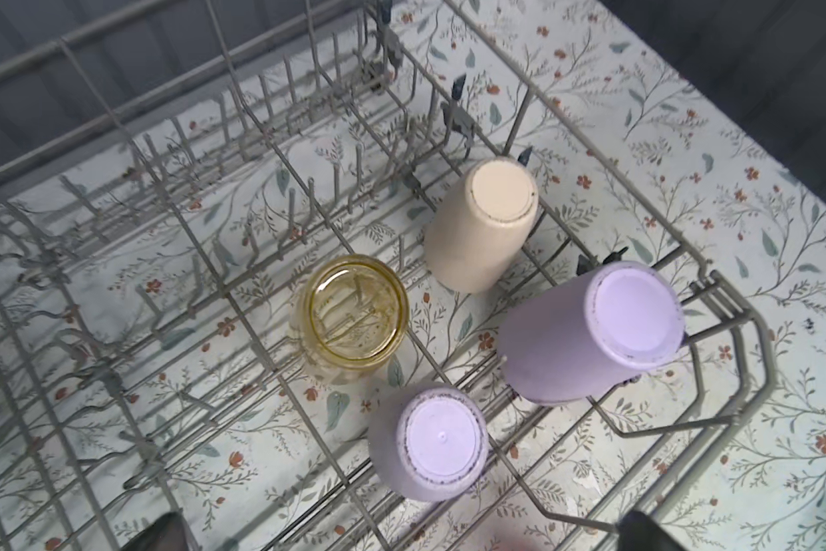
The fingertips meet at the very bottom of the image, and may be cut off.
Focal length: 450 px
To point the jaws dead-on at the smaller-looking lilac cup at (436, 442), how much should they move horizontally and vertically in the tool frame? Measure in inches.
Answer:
right 0.9 inches, then down 3.9 inches
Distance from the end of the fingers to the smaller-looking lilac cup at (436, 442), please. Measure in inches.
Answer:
6.3 inches
